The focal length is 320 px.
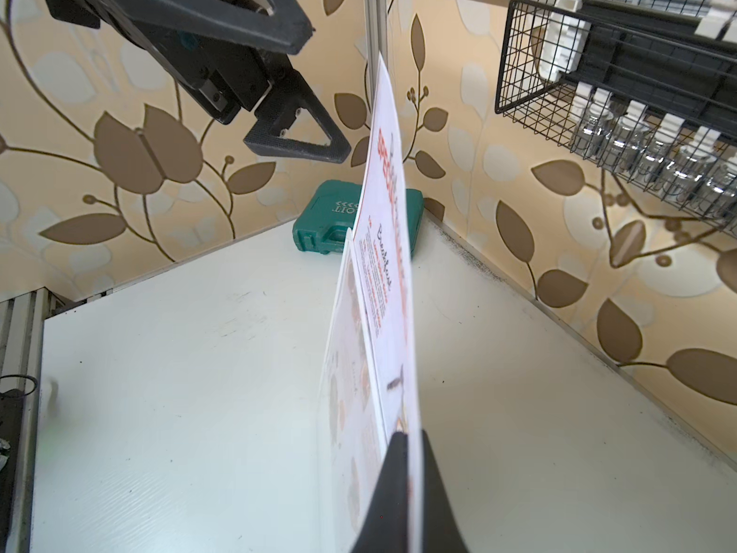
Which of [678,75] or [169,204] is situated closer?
[678,75]

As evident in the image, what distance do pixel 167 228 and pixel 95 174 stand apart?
0.14 metres

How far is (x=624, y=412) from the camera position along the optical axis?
401 mm

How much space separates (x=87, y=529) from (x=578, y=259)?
699 millimetres

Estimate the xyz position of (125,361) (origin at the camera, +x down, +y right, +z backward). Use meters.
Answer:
(0.124, -0.375, -0.548)

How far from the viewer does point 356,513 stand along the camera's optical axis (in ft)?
0.62

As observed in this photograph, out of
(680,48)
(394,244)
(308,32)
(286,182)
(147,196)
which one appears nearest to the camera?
(394,244)

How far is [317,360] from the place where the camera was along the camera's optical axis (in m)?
0.51

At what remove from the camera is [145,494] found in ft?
1.38

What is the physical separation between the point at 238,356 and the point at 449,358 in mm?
335

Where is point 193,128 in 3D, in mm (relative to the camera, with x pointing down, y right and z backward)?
(-260, -322, -631)

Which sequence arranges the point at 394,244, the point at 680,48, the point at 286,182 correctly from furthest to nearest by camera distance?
the point at 286,182
the point at 680,48
the point at 394,244

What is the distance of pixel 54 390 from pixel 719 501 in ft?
2.94

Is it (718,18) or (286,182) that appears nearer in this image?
(718,18)

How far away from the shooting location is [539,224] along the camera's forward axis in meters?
0.48

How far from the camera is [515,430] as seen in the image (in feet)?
1.33

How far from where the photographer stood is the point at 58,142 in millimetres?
556

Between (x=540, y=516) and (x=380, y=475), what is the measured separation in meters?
0.39

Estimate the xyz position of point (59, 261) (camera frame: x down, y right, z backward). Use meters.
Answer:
(-0.026, -0.557, -0.651)

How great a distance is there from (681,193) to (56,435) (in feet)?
2.42

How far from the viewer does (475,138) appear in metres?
0.54

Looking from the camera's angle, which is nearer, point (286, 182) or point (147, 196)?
point (147, 196)

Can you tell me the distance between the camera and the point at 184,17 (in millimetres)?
151
